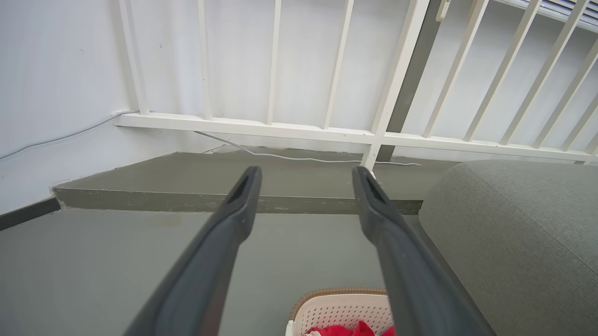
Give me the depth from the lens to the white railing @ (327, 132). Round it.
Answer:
77 cm
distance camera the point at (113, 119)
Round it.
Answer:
66 cm
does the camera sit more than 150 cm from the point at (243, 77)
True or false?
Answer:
false
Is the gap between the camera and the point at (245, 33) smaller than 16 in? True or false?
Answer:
false
